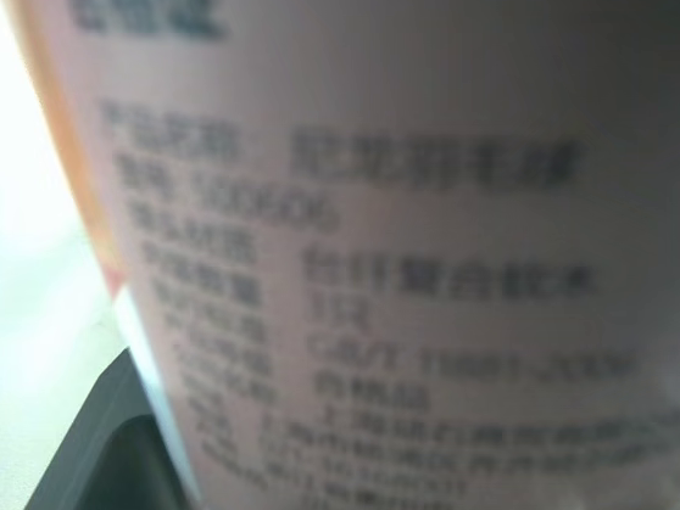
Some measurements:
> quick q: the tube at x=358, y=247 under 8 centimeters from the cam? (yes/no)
yes
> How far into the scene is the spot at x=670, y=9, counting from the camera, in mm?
34 millimeters
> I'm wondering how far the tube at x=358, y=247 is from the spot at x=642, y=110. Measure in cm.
2.6 centimeters
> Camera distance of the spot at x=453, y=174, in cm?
4.1 centimeters
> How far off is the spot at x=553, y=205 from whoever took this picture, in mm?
41 millimeters
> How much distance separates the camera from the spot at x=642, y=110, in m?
0.038 meters
